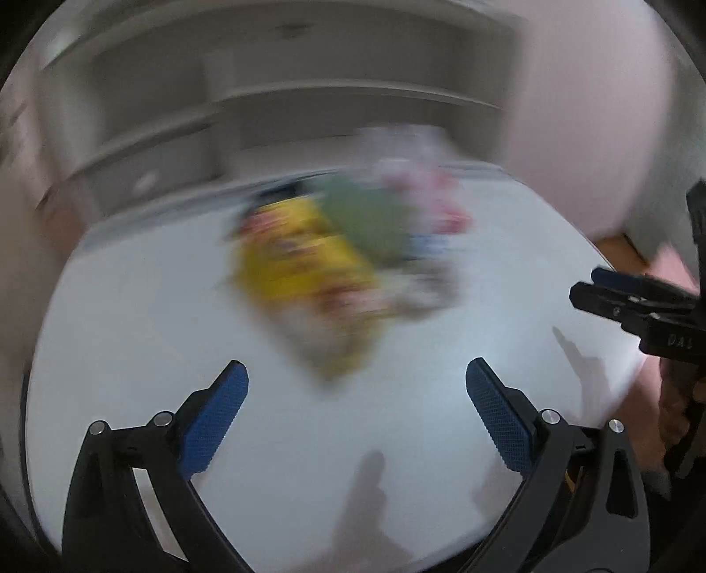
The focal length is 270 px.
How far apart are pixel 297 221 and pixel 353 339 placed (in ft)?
0.321

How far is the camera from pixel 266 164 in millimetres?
363

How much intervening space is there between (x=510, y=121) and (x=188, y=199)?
564 millimetres

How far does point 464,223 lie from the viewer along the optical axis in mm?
280

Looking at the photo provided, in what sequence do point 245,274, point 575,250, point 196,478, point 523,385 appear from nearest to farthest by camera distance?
point 196,478 → point 523,385 → point 245,274 → point 575,250

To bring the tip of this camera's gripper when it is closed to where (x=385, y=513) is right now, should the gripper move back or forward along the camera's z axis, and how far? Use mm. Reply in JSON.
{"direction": "back", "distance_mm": 20}

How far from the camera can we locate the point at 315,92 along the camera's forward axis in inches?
11.09

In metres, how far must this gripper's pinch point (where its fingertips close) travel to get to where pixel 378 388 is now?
0.046

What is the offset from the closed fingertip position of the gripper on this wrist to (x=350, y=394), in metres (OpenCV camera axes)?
(-0.003, 0.032, 0.029)

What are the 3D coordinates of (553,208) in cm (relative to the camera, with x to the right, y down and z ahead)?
(34.9, -13.8, 36.8)

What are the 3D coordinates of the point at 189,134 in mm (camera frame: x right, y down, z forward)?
(-220, -203, 267)

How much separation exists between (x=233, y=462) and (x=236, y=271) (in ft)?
0.508

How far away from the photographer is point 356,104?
0.434m

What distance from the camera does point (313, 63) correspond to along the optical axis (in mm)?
348

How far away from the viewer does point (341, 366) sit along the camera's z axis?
17.1cm

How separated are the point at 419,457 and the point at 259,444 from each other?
94 mm

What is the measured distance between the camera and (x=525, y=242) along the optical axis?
0.284 metres

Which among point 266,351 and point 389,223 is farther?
point 389,223

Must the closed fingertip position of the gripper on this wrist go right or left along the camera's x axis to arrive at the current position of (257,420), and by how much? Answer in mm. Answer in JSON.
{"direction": "left", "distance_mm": 59}

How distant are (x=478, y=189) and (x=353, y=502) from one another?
0.408m

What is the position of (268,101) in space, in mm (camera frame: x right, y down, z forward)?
(-152, -326, 376)

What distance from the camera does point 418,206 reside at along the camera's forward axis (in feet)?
0.740

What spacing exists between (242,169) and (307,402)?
34.4cm

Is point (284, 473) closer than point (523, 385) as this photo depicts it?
Yes

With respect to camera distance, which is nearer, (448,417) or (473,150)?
(448,417)

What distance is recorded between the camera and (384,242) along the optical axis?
0.238 meters

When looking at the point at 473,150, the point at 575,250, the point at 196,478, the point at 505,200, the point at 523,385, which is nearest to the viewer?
the point at 196,478
